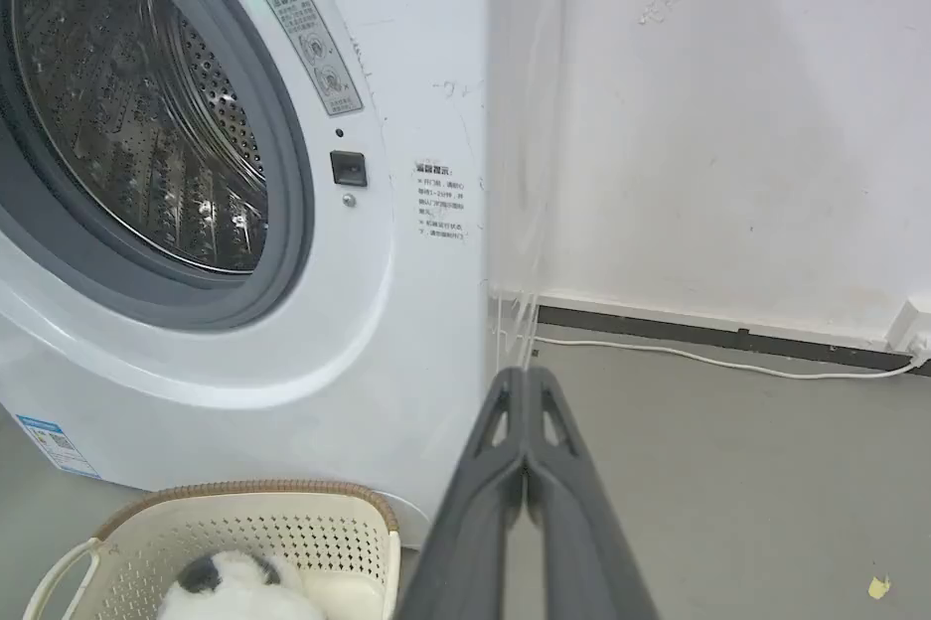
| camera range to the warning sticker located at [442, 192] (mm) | 303 |
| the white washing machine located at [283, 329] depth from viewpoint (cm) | 42.8 |
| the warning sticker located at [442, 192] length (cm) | 4.6 |
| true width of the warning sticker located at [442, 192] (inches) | 1.2 |
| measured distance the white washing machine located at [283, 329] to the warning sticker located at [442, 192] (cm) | 21.8 |
